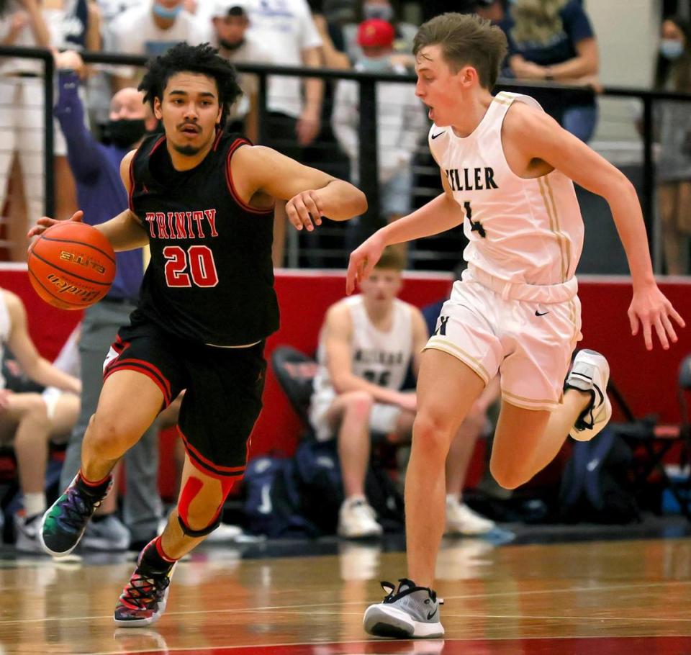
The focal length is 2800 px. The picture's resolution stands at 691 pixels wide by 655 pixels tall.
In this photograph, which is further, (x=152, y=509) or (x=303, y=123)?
(x=303, y=123)

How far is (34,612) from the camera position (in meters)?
10.7

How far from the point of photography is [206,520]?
10.3 meters

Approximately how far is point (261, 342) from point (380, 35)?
385 inches

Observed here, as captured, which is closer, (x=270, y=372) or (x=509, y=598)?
(x=509, y=598)

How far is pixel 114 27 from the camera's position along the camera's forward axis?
1809 centimetres

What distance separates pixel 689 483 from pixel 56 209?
543cm

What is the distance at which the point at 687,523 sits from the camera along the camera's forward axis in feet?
62.4

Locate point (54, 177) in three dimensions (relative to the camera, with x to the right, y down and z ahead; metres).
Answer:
(-1.82, -0.94, 17.53)

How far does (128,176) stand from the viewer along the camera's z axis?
1052 cm

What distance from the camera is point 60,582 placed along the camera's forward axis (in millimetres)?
12750

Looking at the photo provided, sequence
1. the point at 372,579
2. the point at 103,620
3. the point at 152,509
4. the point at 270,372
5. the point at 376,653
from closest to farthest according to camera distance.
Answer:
the point at 376,653, the point at 103,620, the point at 372,579, the point at 152,509, the point at 270,372

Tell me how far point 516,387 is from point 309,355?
9.12 m

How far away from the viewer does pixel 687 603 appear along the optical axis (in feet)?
37.0

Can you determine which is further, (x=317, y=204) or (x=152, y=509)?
(x=152, y=509)

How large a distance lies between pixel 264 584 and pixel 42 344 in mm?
5150

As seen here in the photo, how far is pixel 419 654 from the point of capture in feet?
27.9

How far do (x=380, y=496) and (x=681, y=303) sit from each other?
4885mm

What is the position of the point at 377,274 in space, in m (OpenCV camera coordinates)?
(0.20, -0.34, 17.77)

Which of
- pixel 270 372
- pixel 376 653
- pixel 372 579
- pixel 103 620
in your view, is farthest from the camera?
pixel 270 372

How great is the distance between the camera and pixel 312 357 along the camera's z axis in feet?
63.3

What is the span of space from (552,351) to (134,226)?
1.71 metres

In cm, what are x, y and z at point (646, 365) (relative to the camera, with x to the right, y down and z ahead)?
(234, 29, 2173)
